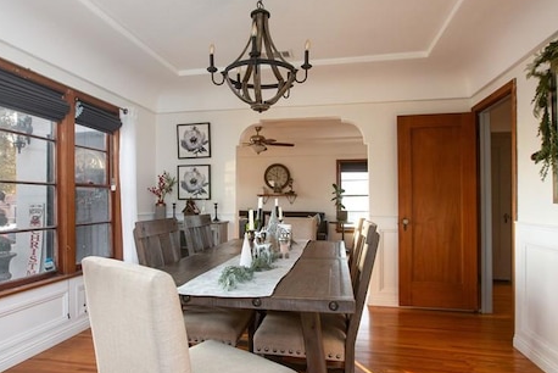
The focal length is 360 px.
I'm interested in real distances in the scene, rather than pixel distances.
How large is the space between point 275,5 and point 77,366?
292 centimetres

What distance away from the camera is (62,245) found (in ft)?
9.73

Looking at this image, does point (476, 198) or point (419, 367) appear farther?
point (476, 198)

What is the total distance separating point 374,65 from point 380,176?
1.19 m

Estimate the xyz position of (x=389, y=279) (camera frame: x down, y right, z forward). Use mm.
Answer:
(1044, 1221, 3976)

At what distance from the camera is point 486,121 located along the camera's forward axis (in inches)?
151

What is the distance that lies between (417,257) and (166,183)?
3025 millimetres

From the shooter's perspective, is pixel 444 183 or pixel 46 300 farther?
pixel 444 183

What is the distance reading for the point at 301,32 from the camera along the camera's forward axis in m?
2.96

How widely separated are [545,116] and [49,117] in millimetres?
3606

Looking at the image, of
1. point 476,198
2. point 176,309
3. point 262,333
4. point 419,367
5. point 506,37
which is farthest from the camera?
point 476,198

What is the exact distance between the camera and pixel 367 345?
2.83 metres

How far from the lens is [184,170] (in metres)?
4.41

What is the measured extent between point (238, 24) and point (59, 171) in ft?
6.31

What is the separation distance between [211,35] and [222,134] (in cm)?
149

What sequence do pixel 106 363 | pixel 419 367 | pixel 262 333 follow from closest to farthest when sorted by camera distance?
pixel 106 363
pixel 262 333
pixel 419 367

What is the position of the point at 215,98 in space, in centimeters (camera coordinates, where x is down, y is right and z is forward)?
(-106, -78, 431)

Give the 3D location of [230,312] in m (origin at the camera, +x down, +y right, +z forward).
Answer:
(0.76, -0.29, 2.10)

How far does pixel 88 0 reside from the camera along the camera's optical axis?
2.44 metres

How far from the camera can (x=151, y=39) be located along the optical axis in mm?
3063

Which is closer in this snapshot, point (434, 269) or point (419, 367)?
point (419, 367)

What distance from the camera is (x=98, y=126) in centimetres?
338

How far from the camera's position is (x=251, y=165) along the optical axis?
795 centimetres
